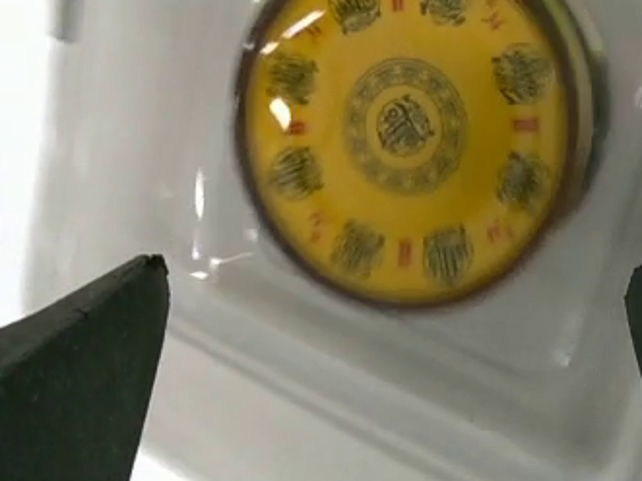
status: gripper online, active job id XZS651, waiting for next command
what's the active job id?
it's XZS651

How much distance lies between the amber patterned plate located at (402, 127) and the point at (530, 336), point to point? Tell me briefly.
approx 12.6 centimeters

Guess how far the amber patterned plate located at (402, 127) is from the lens. Tell me briefly.
Around 30.6 centimeters.

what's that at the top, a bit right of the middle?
it's a round yellow dish-like object with a dark rim and black and red symbols on it.

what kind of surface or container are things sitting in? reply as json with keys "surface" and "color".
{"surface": "smooth plastic-looking tray or bin", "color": "whitish grey"}

From the camera, how far is the point at (51, 204)? Tell me briefly.
The point at (51, 204) sits about 51.9 centimeters away.

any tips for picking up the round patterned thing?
grip it gently by its rim and keep it level, since it looks smooth and glossy and could slip.

